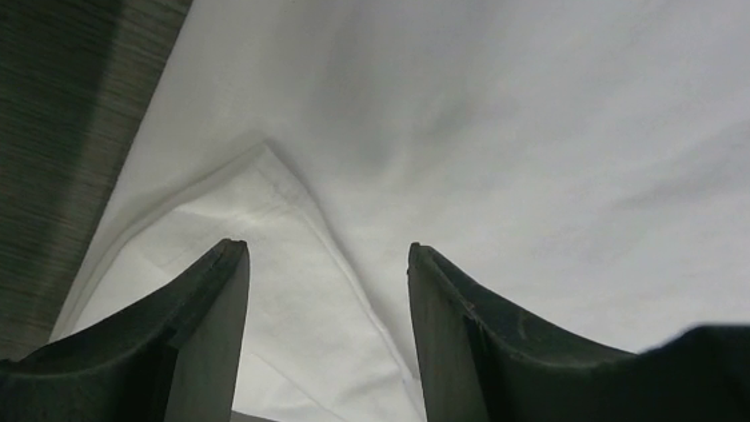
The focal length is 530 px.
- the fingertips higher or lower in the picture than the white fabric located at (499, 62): Lower
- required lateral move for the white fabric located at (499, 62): Right
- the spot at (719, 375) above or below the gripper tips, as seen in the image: Below
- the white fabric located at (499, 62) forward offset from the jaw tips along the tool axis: 4.0cm
